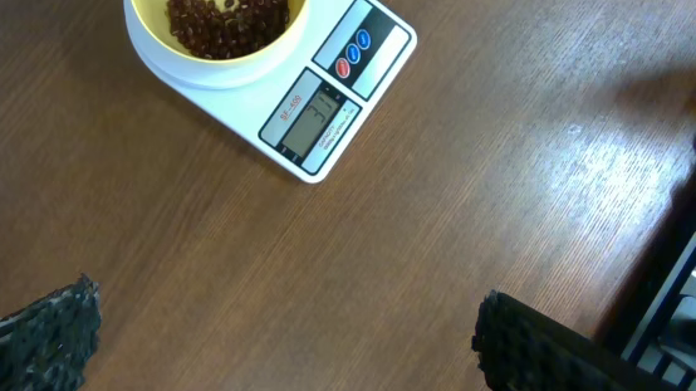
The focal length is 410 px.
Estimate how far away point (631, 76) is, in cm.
34.4
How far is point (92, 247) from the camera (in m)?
0.327
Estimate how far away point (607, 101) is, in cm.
34.2
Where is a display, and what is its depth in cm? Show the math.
Pixel: (317, 115)
Endpoints: (291, 150), (329, 97)
Size in the image = sqrt((329 - 291)**2 + (150 - 97)**2) = 65 px
Physical size ~ 5.1 cm
Depth = focal length * physical size / size in the image = 410 * 5.1 / 65 = 32.2 cm
